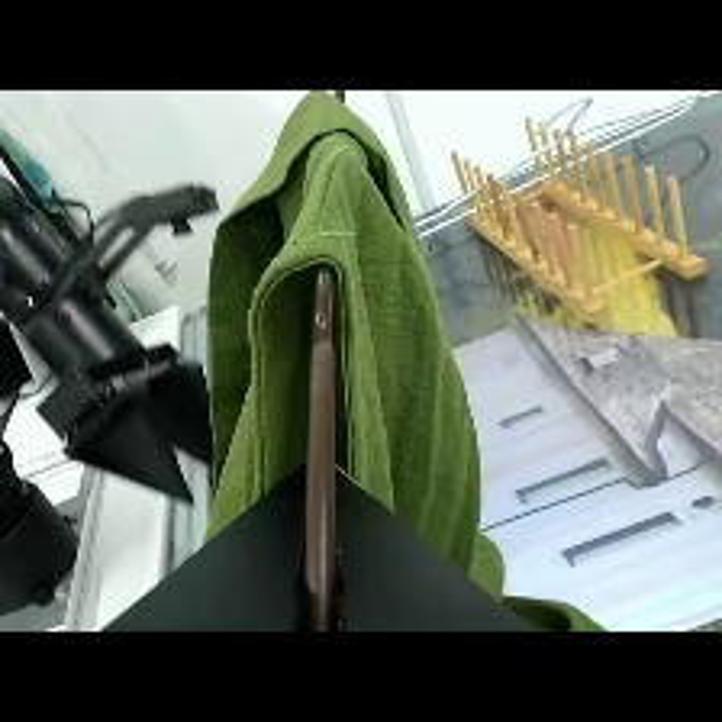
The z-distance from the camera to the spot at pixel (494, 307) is 33.1 inches.
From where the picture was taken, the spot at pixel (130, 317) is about 50.3 inches away.
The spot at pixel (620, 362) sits 26.9 inches from the camera.
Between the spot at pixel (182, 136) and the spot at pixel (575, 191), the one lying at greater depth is the spot at pixel (182, 136).
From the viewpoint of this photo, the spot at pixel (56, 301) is 21.5 inches away.
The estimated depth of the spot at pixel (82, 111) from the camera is 42.7 inches.
